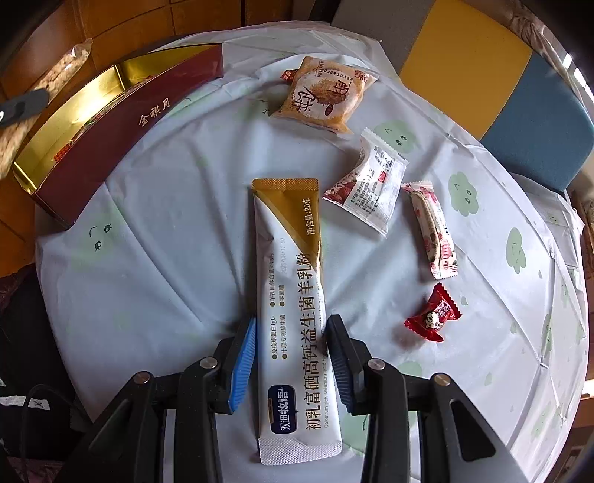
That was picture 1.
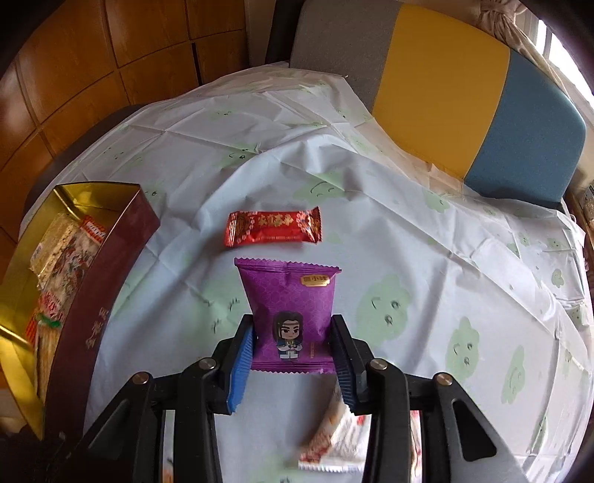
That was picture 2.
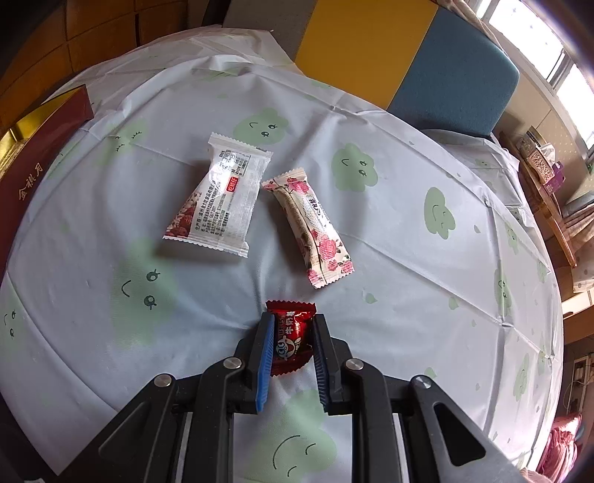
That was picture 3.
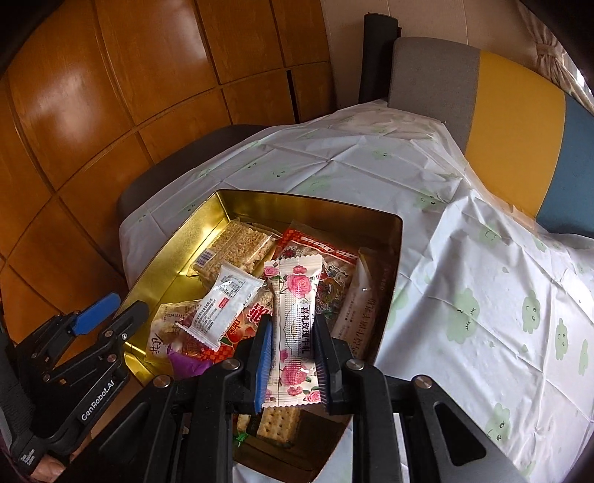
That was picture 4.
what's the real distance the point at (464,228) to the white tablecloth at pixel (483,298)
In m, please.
0.114 m
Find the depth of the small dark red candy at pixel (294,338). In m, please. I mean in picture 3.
0.110 m
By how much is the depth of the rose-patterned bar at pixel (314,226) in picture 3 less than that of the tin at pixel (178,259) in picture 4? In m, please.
0.164 m
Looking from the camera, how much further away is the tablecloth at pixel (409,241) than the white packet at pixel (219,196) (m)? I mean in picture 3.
0.035 m
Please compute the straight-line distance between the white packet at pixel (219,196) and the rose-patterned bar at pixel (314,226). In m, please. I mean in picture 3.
0.060 m
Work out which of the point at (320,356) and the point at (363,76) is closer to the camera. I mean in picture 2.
the point at (320,356)
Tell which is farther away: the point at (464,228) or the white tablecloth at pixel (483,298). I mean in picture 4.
the point at (464,228)
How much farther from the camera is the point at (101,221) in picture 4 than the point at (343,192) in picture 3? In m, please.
0.468 m
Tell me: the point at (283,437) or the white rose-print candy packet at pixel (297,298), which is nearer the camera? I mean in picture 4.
the white rose-print candy packet at pixel (297,298)
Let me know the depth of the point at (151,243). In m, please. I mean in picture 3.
0.120 m
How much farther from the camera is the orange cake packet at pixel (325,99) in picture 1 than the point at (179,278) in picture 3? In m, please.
0.039 m
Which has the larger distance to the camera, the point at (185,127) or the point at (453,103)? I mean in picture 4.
the point at (185,127)
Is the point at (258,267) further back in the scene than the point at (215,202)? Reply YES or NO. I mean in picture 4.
NO
